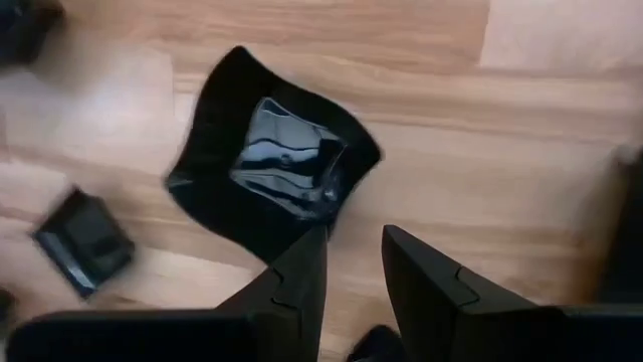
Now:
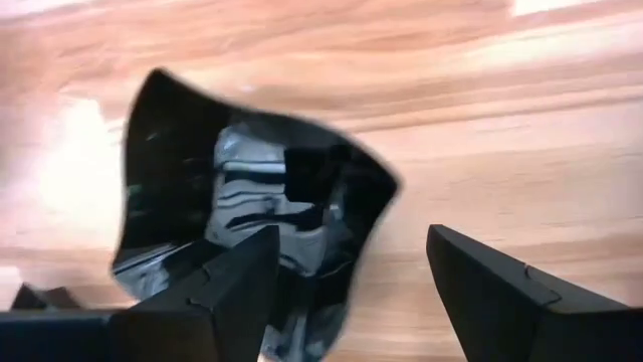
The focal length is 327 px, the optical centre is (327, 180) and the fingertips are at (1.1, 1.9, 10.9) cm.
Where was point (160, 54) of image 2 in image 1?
[230, 34]
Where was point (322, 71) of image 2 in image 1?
[345, 73]
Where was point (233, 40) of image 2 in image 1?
[287, 37]
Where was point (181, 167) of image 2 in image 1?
[229, 118]
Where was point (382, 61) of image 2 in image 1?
[388, 76]
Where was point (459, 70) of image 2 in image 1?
[437, 94]
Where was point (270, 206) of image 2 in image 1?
[287, 161]
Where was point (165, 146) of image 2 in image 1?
[225, 102]
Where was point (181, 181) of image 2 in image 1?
[225, 131]
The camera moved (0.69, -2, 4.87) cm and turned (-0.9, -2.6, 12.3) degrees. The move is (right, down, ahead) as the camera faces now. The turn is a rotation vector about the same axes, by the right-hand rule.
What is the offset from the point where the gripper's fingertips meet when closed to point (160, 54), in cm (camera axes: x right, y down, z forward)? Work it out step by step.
Same point in image 1: (230, 34)
Lens distortion: small
Without the rotation = (230, 34) rotated by (0.9, 2.6, -12.3) degrees = (216, 52)
Disparity in x = 216 - 160 = 56 px
Pixels from centre = 216 - 327 = -111 px
Depth = (focal length * move right - pixels from centre * move ahead) / disparity = (327 * 0.69 - (-111) * 4.87) / 56 = (225.63 - (-540.57)) / 56 = 766.2 / 56 = 13.7 cm
Right of the camera ≈ -7.1 cm
Down from the camera ≈ -5.4 cm
Offset = (right, down, depth) - fingertips = (-7.1, -5.4, 13.7) - (1.1, 1.9, 10.9) = (-8.2, -7.3, 2.8) cm
Would closing now pinch that exact spot? no
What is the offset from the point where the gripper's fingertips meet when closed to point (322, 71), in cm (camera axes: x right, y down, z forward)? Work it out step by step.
Same point in image 1: (345, 73)
Lens distortion: small
Without the rotation = (345, 73) rotated by (0.9, 2.6, -12.3) degrees = (336, 64)
Disparity in x = 336 - 322 = 14 px
Pixels from centre = 336 - 327 = 9 px
Depth = (focal length * move right - pixels from centre * move ahead) / disparity = (327 * 0.69 - 9 * 4.87) / 14 = (225.63 - 43.83) / 14 = 181.8 / 14 = 13.0 cm
Right of the camera = (x - centre x) * depth / focal length = (322 - 327) * 13.0 / 327 = -0.2 cm
Down from the camera = (y - centre y) * depth / focal length = (71 - 180) * 13.0 / 327 = -4.3 cm
Offset = (right, down, depth) - fingertips = (-0.2, -4.3, 13.0) - (1.1, 1.9, 10.9) = (-1.3, -6.2, 2.1) cm
Would closing now pinch that exact spot? no
